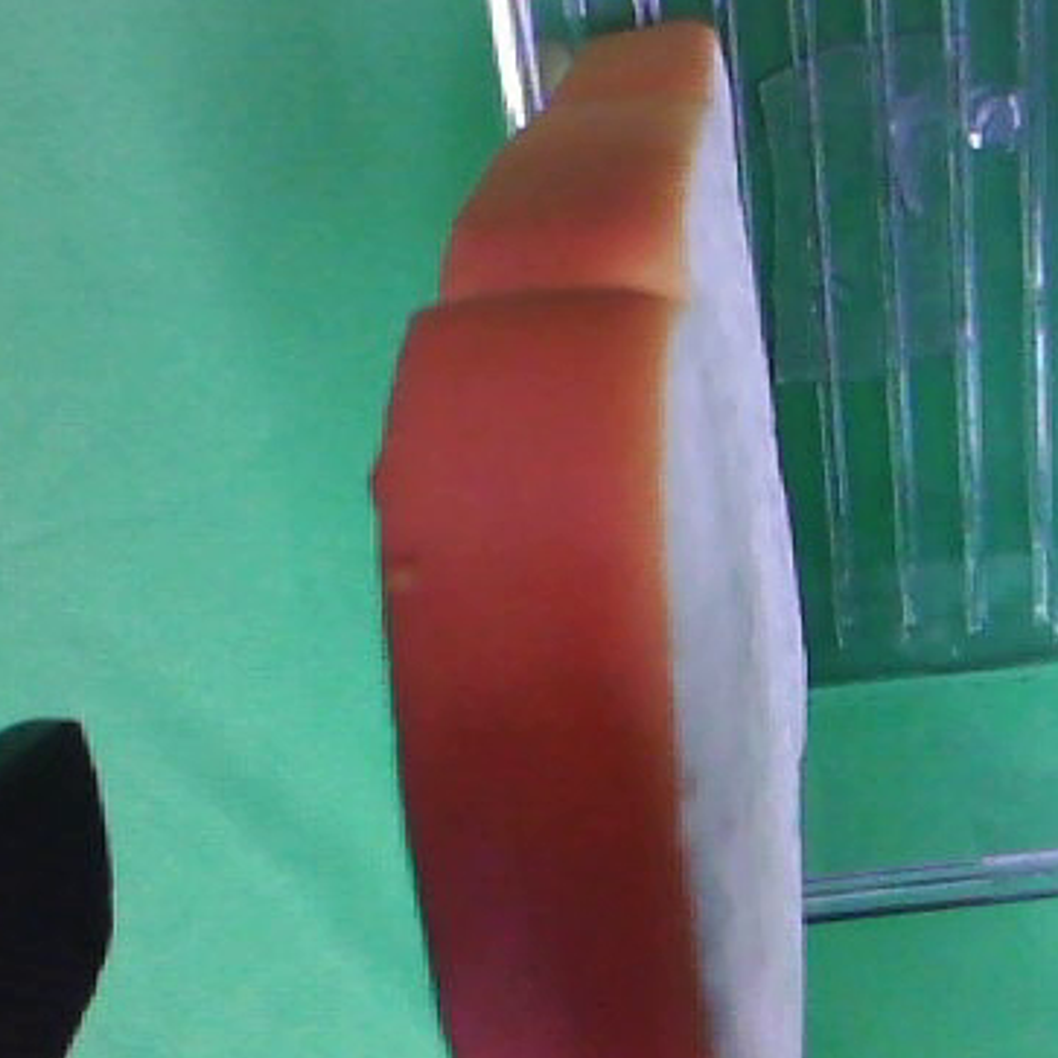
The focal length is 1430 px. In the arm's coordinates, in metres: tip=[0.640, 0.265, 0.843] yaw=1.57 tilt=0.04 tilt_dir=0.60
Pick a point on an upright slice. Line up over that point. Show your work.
Upright slice: at (631, 762)
Spot straight below the gripper: (684, 812)
Gap right in the picture ≈ -0.004 m
Gap up in the picture ≈ 0.020 m
Picture right, in the arm's axes = (cos(yaw), sin(yaw)) = (cos(1.57), sin(1.57)) = (0.001, 1.000)
Picture up, in the arm's axes = (-sin(yaw), cos(yaw)) = (-1.000, 0.001)
Move = gap right × picture right + gap up × picture up = -0.004 × (0.001, 1.000) + 0.020 × (-1.000, 0.001) = (-0.020, -0.004) m
New position = tip + move = (0.640, 0.265) + (-0.020, -0.004) = (0.620, 0.261) m
Length of the move = √((-0.020)² + (-0.004)²) = 0.02040 m
Already lined up (within 0.02 m)? 0.02040 ≥ 0.02, so no
